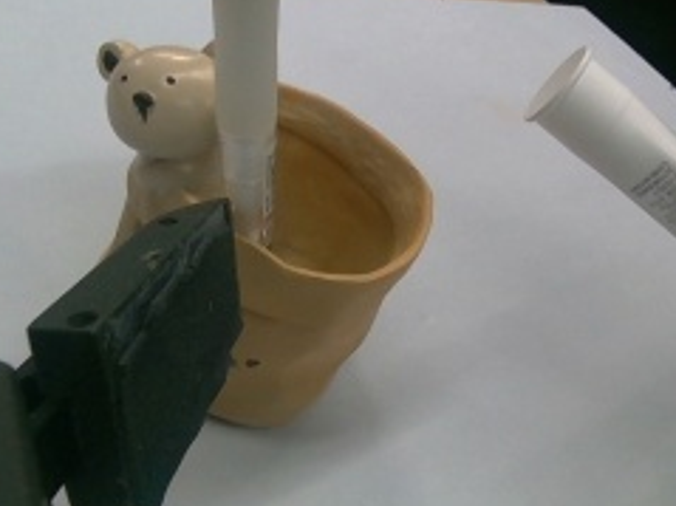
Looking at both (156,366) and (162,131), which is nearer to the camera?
(156,366)

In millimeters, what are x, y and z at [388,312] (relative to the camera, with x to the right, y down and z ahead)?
(21, 23, 245)

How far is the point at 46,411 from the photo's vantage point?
0.07 m

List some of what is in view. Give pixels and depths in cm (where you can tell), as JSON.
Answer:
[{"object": "clear pen", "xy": [247, 55]}, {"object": "cup", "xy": [315, 309], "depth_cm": 15.0}]

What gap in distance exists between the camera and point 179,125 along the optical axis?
0.440 feet

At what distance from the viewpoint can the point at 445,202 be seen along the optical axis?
0.30 meters

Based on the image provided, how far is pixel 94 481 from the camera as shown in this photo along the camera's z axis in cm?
7.3

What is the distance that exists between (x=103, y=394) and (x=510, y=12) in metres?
0.51

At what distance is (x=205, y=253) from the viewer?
0.09 m

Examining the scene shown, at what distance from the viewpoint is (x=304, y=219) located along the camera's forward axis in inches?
8.57

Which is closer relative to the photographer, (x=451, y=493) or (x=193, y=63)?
(x=193, y=63)

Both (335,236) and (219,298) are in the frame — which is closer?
(219,298)

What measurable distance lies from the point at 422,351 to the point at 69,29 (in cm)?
22.0

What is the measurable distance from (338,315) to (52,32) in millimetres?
222

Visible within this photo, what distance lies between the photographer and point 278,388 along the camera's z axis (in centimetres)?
17.4

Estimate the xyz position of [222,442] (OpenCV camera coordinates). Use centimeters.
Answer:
(-3.4, 5.6, 19.2)

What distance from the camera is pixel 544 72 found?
441mm

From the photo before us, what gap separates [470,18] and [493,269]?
0.26 metres
